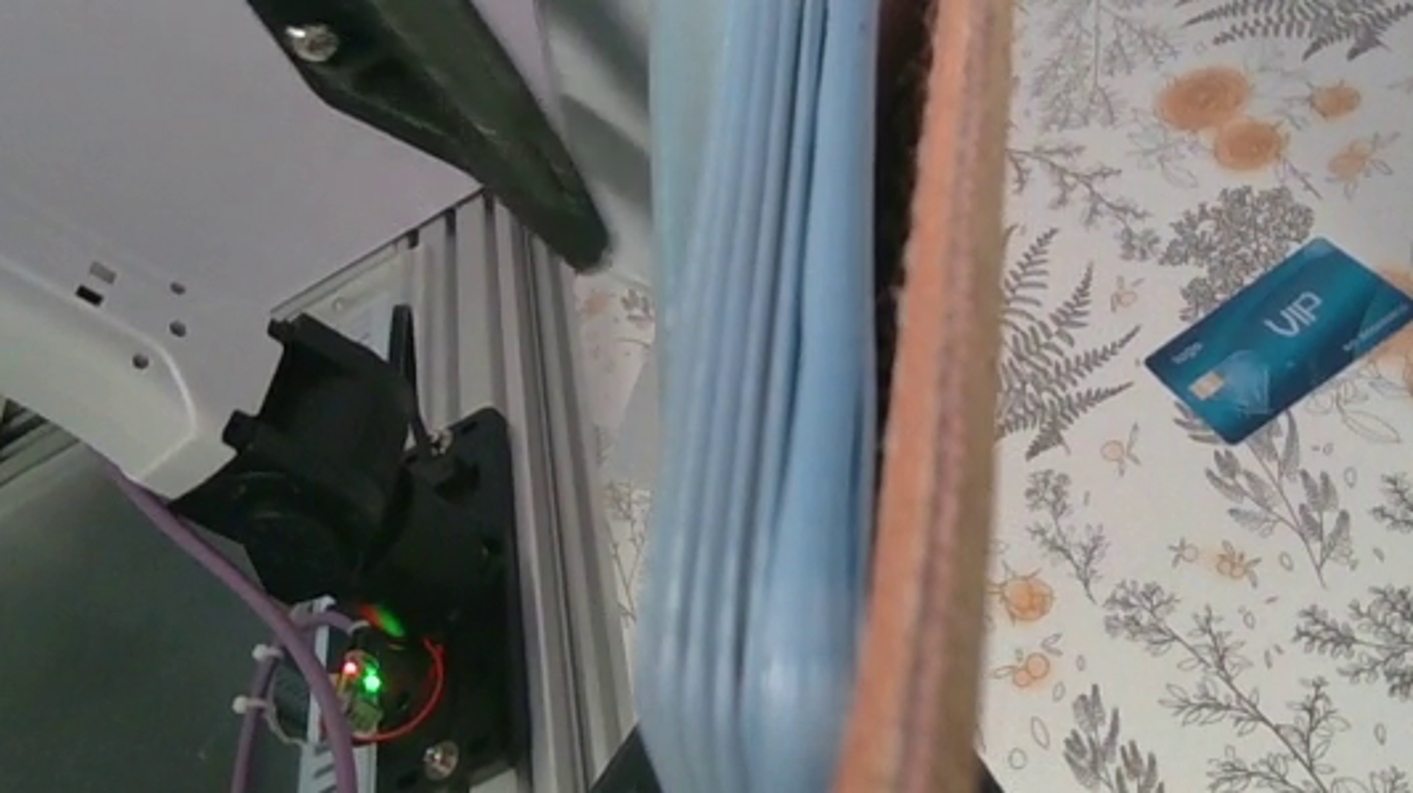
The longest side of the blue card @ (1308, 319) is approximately 8.6 cm.
